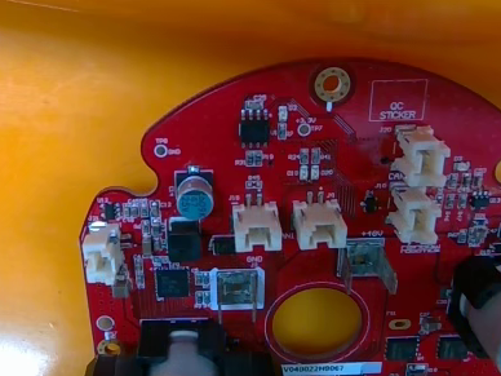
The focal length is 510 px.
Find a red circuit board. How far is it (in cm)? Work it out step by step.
Position in the image: (357, 146)
Edge pixels: (123, 256), (468, 256)
Span in pixels = 468 - 123 = 345 px
Physical span ≈ 6.7 cm
Depth = focal length * physical span / span in pixels = 510 * 6.7 / 345 = 9.9 cm
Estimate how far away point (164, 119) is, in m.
0.092
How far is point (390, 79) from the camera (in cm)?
8.8
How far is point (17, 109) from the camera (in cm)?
10.1
